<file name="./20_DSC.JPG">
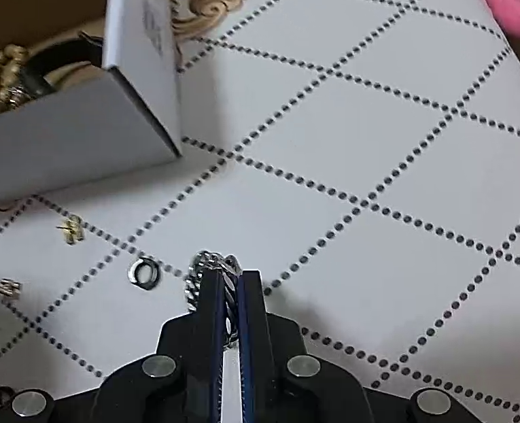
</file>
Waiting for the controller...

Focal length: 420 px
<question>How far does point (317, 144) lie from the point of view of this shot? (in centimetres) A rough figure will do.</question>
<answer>18 cm</answer>
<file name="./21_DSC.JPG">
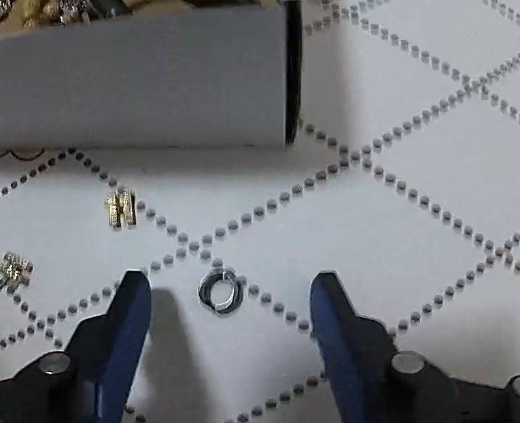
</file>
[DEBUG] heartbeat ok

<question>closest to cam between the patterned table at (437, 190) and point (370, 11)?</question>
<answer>the patterned table at (437, 190)</answer>
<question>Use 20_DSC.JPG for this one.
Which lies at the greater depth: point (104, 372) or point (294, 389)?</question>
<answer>point (104, 372)</answer>
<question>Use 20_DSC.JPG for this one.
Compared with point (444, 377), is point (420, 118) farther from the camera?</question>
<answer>yes</answer>
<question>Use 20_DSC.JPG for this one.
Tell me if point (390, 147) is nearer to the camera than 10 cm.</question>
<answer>no</answer>
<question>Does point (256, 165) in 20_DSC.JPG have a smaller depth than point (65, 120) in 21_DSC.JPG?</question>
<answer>no</answer>
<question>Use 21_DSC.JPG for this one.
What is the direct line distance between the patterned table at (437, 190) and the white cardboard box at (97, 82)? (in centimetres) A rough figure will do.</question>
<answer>12 cm</answer>
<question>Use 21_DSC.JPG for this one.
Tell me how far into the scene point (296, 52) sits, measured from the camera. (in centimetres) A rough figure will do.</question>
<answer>10 cm</answer>
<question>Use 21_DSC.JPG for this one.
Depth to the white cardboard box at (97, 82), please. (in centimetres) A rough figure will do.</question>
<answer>11 cm</answer>
